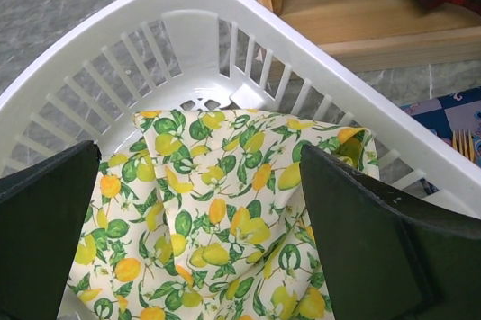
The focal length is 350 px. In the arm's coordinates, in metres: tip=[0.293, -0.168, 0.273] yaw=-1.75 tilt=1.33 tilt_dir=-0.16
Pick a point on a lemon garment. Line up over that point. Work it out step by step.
Lemon garment: pixel (196, 233)
Spot straight below the gripper: (217, 214)
Error right in the picture ≈ -0.018 m
Error up in the picture ≈ -0.014 m
Picture right, in the arm's axes = (cos(yaw), sin(yaw)) = (cos(-1.75), sin(-1.75)) = (-0.178, -0.984)
Picture up, in the arm's axes = (-sin(yaw), cos(yaw)) = (0.984, -0.178)
Move = error right * picture right + error up * picture up = -0.018 * (-0.178, -0.984) + (-0.014) * (0.984, -0.178) = (-0.011, 0.020) m
Goal = tip + move = (0.293, -0.168) + (-0.011, 0.020) = (0.282, -0.148) m
Length of the move = sqrt((-0.011)^2 + 0.020^2) = 0.023 m
Lined up to begin with (within 0.02 m)? 0.023 >= 0.02, so no
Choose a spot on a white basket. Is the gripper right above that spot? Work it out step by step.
White basket: pixel (80, 93)
Spot straight below the gripper: (217, 214)
Error right in the picture ≈ -0.132 m
Error up in the picture ≈ 0.111 m
Picture right, in the arm's axes = (cos(yaw), sin(yaw)) = (cos(-1.75), sin(-1.75)) = (-0.178, -0.984)
Picture up, in the arm's axes = (-sin(yaw), cos(yaw)) = (0.984, -0.178)
Move = error right * picture right + error up * picture up = -0.132 * (-0.178, -0.984) + 0.111 * (0.984, -0.178) = (0.133, 0.110) m
Goal = tip + move = (0.293, -0.168) + (0.133, 0.110) = (0.426, -0.058) m
Length of the move = sqrt(0.133^2 + 0.110^2) = 0.173 m
Lined up (within 0.02 m)? 0.173 >= 0.02, so no
